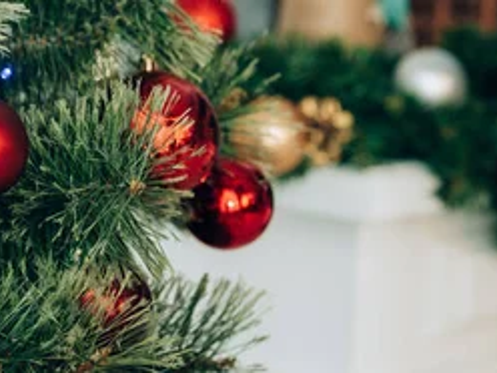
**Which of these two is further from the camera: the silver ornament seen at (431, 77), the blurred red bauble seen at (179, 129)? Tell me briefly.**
My answer is the silver ornament.

